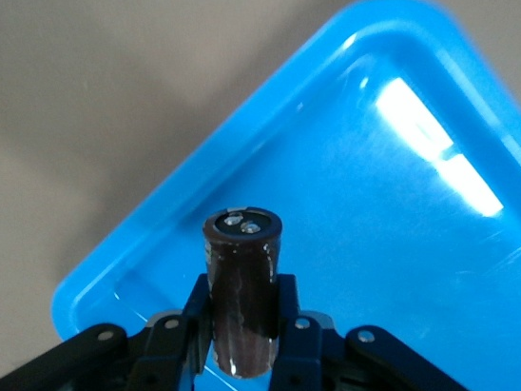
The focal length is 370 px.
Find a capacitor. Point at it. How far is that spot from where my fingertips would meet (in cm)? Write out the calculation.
Where the fingertips would meet: pixel (246, 309), depth ~ 16.4 cm
Capacitor: pixel (242, 294), depth ~ 12.8 cm
Forward = object depth - fingertip depth = 12.8 - 16.4 = -3.6 cm
Right of the fingertips ~ 0.1 cm
Down from the fingertips ~ -1.9 cm
Total distance = sqrt(forward**2 + right**2 + down**2) = sqrt((-3.6)**2 + 0.1**2 + (-1.9)**2) = 4.1 cm
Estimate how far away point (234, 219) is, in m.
0.14
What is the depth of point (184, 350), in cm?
10.1
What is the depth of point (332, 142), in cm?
19.2
